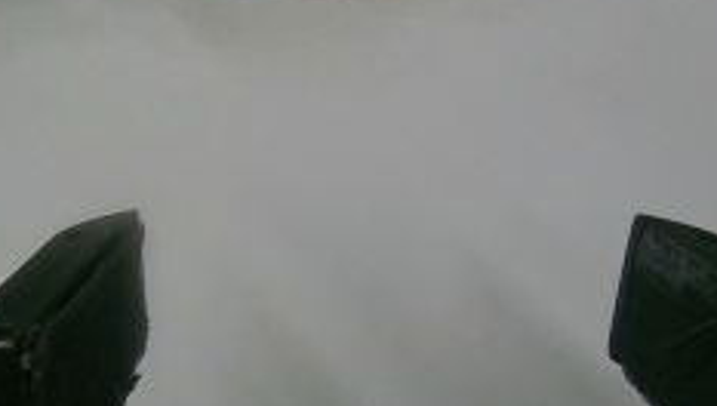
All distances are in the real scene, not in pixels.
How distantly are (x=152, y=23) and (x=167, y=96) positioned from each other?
0.166 feet

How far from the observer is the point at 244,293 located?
0.659ft

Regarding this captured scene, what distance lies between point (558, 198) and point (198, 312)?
122 mm

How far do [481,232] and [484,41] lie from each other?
3.91 inches

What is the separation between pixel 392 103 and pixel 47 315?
200 millimetres

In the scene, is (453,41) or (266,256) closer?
(266,256)

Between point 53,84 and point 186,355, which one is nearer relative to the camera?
point 186,355

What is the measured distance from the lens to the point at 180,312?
196mm

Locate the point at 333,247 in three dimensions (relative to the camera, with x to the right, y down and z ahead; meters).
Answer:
(-0.008, 0.014, 0.212)

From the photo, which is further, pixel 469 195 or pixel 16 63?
pixel 16 63

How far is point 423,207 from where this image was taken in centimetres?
22.3

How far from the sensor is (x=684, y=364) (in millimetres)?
85

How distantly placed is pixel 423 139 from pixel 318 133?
0.124 ft

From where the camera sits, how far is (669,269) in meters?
0.09

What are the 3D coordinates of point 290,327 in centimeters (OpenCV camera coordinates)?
(-2.0, 3.6, 19.3)

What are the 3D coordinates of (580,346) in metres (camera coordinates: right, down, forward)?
(0.062, 0.040, 0.191)

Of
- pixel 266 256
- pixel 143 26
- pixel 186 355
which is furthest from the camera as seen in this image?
pixel 143 26

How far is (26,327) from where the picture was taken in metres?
0.07

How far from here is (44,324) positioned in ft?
0.22

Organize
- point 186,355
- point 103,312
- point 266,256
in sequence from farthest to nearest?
point 266,256, point 186,355, point 103,312

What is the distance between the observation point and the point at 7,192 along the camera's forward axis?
8.91 inches

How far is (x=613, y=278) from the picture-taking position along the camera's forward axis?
0.676 feet

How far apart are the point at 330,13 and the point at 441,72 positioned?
0.196 ft
